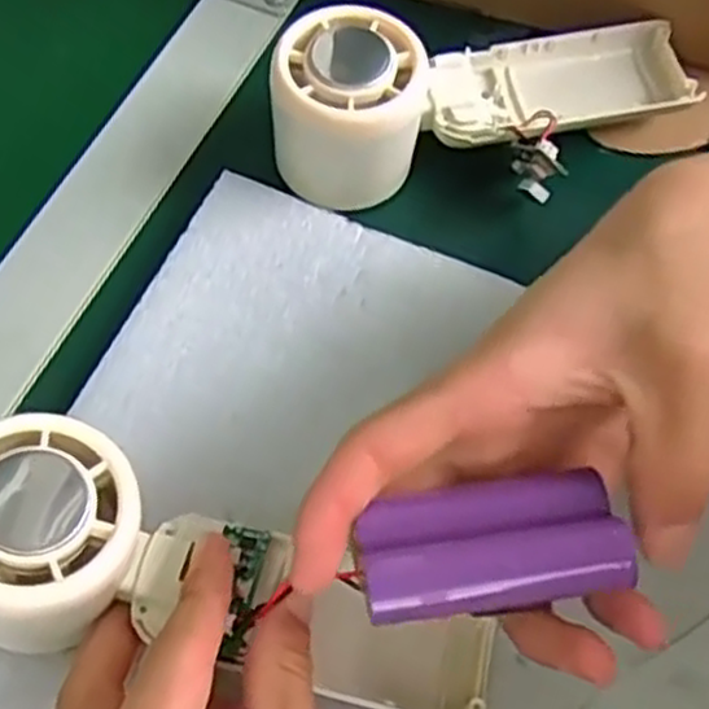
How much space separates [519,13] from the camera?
15.88 inches

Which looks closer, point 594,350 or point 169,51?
point 594,350

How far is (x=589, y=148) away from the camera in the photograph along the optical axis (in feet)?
1.243

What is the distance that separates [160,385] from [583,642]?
0.167 meters

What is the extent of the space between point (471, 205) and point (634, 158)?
0.072 meters

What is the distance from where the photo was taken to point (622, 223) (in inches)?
9.85

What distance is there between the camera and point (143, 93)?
392mm

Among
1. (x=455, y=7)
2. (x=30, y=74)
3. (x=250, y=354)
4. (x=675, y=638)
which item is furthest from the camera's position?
(x=30, y=74)

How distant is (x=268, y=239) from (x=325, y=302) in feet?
0.112

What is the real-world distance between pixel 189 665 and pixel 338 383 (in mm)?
127

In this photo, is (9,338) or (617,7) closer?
(9,338)

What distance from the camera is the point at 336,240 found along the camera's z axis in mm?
348

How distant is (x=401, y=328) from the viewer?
0.334 meters

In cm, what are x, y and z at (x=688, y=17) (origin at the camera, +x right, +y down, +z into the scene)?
(13.3, -13.4, 37.6)

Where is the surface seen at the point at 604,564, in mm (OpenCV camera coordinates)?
(60, 51, 223)

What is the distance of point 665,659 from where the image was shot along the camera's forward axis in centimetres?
28.0

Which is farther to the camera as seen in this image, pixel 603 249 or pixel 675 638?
pixel 675 638

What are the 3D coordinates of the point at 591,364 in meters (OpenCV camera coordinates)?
(0.059, 0.003, 0.231)

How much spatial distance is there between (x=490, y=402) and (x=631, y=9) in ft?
0.752

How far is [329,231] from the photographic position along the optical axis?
35.0 cm

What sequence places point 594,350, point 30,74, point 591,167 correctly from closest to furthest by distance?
point 594,350 < point 591,167 < point 30,74

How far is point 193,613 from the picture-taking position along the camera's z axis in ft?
0.775

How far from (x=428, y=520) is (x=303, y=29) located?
191 mm
